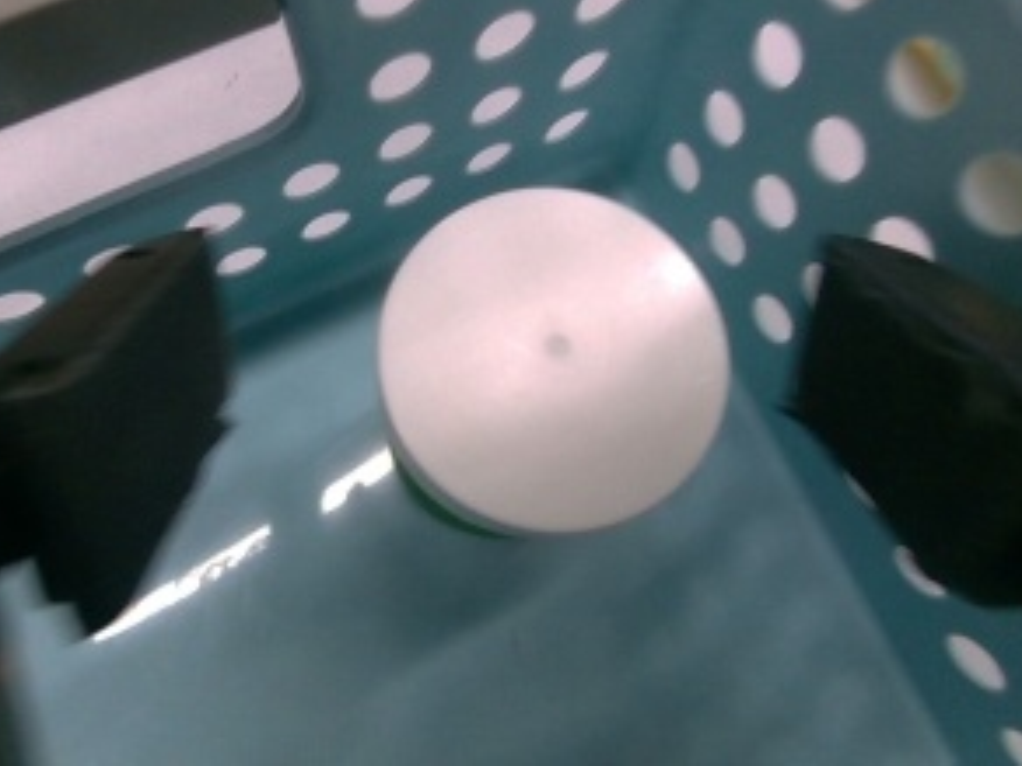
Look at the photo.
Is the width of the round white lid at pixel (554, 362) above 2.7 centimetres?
yes
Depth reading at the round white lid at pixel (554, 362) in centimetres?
about 8.7 centimetres
